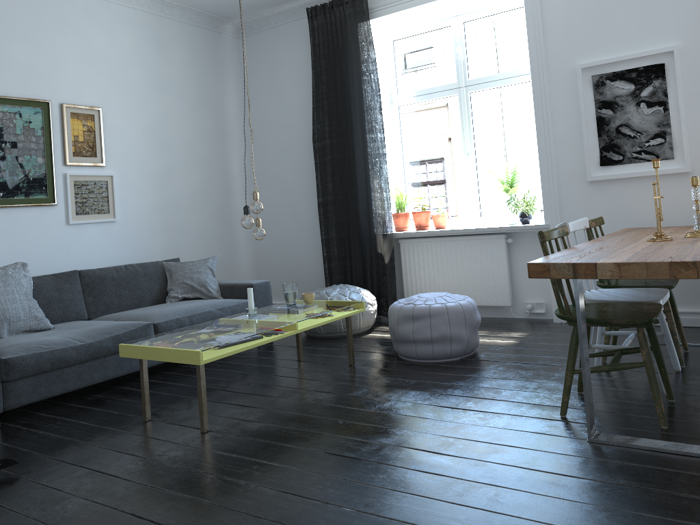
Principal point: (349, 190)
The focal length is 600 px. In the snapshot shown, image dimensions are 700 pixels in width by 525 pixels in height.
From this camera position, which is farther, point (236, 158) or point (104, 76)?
point (236, 158)

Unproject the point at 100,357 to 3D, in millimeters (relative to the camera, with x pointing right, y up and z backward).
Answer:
(-1507, -1008, -3631)

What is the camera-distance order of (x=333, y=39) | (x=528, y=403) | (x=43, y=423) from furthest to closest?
1. (x=333, y=39)
2. (x=43, y=423)
3. (x=528, y=403)

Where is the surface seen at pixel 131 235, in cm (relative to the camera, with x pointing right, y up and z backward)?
(-189, -39, -522)

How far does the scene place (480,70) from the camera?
18.2ft

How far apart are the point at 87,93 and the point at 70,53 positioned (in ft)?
1.10

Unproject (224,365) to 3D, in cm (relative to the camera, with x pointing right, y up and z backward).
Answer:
(-86, -120, -415)

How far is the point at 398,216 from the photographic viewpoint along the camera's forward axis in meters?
5.66

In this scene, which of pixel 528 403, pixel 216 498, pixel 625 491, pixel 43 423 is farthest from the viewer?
pixel 43 423

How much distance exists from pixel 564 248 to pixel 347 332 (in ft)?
5.01

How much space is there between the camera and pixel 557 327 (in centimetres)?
450

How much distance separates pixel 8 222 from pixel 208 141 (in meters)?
2.12

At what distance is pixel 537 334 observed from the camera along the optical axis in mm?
4323

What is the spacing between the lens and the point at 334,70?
18.7 feet

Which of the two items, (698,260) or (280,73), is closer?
(698,260)

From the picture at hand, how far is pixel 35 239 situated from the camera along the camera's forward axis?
452cm

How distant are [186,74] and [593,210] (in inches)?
154

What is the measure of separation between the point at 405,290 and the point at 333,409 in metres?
2.53

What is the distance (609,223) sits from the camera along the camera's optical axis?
4.49m

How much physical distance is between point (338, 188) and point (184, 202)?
147 centimetres

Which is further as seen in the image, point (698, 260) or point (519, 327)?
point (519, 327)

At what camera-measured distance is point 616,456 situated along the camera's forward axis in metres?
2.22

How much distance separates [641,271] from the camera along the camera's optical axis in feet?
7.11
